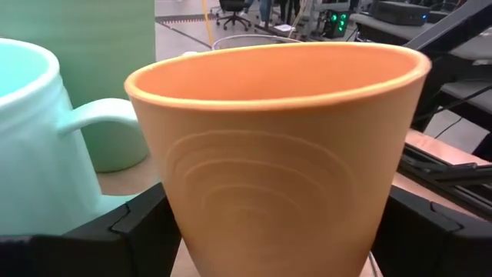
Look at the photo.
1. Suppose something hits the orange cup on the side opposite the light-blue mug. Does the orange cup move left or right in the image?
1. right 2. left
2. left
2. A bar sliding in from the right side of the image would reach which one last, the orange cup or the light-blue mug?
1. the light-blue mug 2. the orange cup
1. the light-blue mug
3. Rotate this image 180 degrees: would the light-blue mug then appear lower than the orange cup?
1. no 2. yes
1. no
